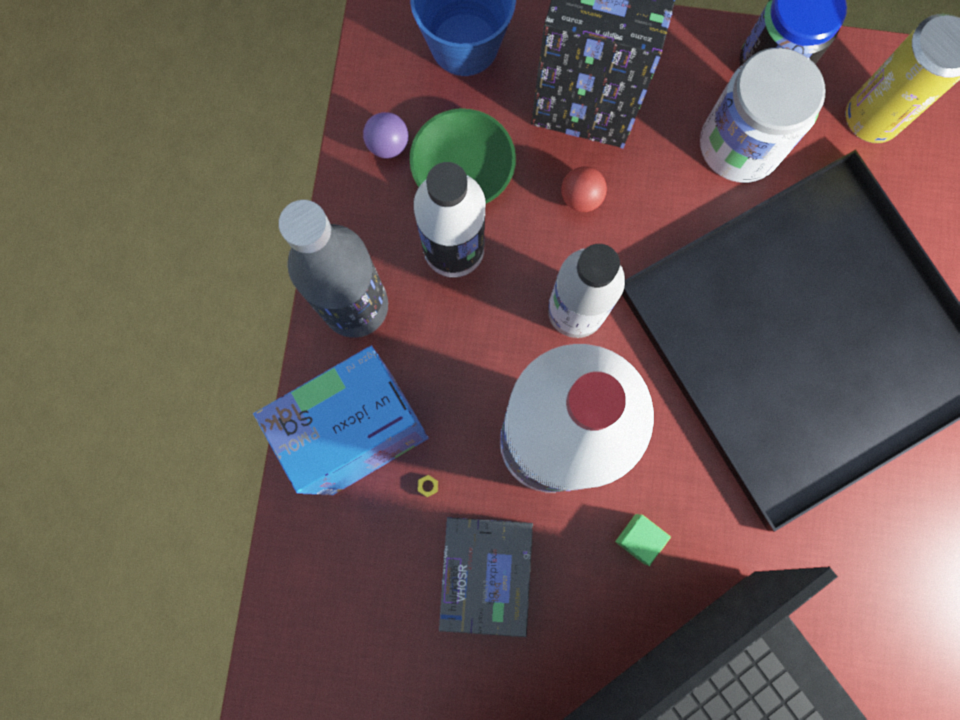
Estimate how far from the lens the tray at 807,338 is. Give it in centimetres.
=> 77.0
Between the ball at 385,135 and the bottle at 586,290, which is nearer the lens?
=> bottle
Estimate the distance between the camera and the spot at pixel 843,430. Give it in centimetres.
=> 75.6
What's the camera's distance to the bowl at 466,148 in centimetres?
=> 79.8
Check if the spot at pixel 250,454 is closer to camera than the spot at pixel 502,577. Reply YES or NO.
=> NO
